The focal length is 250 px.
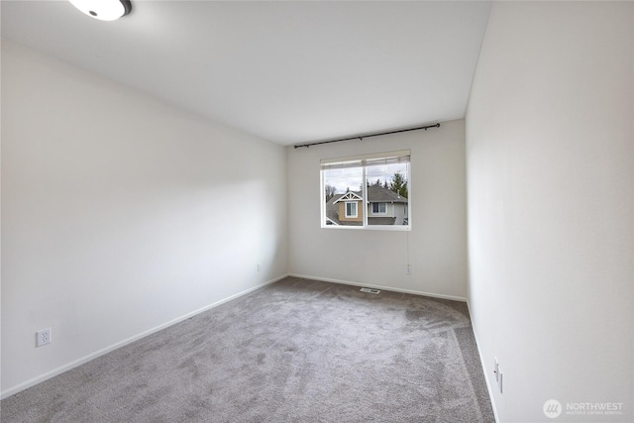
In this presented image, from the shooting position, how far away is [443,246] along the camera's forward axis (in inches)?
136

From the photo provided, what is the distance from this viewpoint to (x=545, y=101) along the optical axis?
0.79 metres

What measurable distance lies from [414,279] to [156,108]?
3.85 meters

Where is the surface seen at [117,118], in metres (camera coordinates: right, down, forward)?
(-1.84, -0.86, 2.32)

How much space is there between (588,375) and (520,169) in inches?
28.3

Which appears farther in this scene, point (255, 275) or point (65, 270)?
point (255, 275)

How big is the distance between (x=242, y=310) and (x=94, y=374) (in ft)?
4.67

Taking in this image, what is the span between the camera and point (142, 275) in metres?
2.50

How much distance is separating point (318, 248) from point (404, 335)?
7.09 ft

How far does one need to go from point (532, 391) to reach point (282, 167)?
414 cm

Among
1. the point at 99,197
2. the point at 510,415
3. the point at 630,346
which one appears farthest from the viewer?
the point at 99,197

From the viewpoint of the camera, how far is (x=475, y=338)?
2.36 metres

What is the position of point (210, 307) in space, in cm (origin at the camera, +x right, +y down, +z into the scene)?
(-135, 121, 319)

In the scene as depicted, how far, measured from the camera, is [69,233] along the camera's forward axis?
6.62 ft

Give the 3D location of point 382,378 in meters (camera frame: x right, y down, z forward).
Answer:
(0.48, 1.23, 1.86)

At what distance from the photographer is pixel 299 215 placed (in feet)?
14.9

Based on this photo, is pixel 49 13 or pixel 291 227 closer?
pixel 49 13

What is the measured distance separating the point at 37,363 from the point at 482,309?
3361 mm

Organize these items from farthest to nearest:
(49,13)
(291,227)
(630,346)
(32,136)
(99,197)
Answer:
1. (291,227)
2. (99,197)
3. (32,136)
4. (49,13)
5. (630,346)

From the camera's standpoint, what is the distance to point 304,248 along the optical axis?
4.51m

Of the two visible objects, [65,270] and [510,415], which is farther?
[65,270]

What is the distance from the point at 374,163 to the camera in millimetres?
3975

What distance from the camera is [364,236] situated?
400 centimetres
